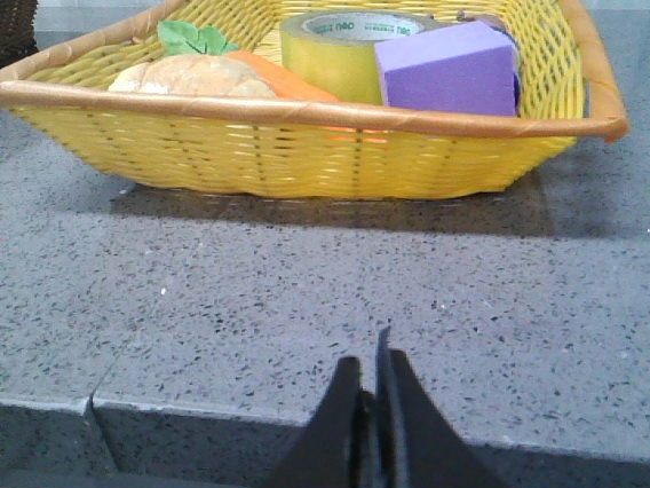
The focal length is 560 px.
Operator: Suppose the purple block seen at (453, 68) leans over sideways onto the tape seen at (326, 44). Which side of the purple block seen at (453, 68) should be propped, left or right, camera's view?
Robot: Left.
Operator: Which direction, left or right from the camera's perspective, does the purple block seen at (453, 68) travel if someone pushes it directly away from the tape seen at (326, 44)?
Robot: Right.
